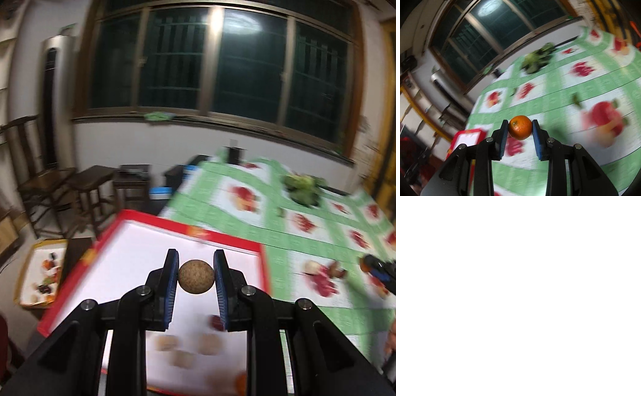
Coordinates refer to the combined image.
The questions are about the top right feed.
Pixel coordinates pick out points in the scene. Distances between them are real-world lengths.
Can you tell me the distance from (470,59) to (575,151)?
1.945 metres

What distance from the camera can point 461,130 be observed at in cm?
144.9

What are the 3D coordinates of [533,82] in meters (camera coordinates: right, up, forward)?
(0.056, 0.067, 0.356)

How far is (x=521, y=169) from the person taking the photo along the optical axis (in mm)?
143

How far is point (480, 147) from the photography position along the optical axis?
62mm

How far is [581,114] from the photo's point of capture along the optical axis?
0.485 ft

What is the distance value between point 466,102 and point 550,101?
1997 millimetres

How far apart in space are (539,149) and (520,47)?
1.341m

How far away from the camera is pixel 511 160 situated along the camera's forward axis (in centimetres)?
17.1

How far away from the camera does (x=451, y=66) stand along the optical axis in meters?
1.657

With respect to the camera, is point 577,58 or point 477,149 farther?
point 577,58

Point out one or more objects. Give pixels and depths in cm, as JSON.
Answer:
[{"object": "orange mandarin", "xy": [520, 127], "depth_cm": 10.4}, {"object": "tablecloth", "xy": [558, 93], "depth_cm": 22.8}, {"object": "green leaves", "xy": [537, 61], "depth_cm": 40.5}, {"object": "red-rimmed tray", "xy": [467, 137], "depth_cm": 35.8}]

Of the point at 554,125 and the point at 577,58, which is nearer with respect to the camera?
the point at 554,125

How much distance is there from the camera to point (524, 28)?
3.531ft

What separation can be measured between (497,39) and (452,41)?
0.993m

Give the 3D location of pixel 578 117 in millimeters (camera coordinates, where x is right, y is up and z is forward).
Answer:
(112, -34, 149)

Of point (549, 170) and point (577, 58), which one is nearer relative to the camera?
point (549, 170)

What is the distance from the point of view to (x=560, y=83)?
0.249 meters
